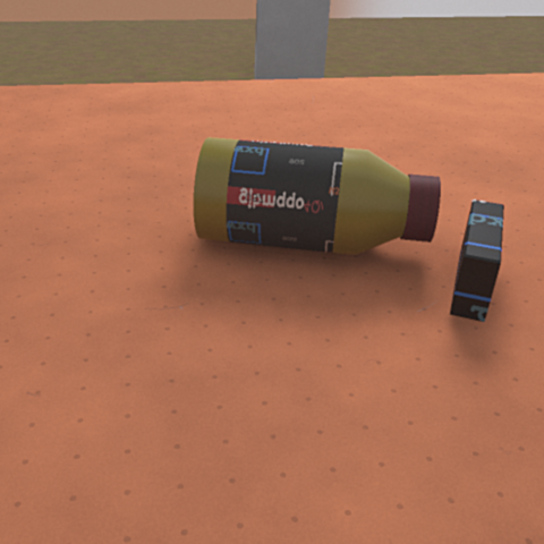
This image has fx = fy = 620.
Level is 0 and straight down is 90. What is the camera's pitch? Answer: 32°.
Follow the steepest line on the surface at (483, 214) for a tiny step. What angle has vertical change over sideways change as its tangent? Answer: 0°.
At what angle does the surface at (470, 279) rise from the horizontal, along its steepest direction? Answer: 90°.
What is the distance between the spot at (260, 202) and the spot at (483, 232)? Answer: 4 inches.
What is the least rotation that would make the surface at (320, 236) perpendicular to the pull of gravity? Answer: 72°.
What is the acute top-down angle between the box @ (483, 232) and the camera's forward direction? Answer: 17°.
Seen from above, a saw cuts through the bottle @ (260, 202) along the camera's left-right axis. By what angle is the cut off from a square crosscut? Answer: 84°.
